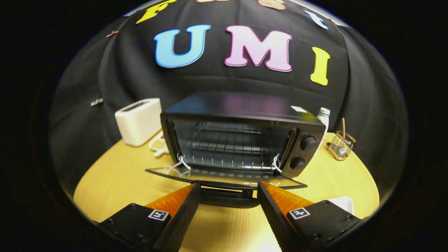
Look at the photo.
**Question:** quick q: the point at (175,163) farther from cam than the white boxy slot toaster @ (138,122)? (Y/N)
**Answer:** N

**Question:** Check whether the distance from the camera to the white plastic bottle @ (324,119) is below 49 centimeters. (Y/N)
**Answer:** Y

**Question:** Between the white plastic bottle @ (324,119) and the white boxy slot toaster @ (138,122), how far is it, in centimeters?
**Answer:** The distance is about 64.9 centimeters.

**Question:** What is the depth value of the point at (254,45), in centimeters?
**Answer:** The depth is 49.6 centimeters.

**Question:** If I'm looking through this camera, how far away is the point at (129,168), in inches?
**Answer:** Roughly 12.9 inches from the viewpoint.

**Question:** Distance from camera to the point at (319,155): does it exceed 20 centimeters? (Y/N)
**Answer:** Y

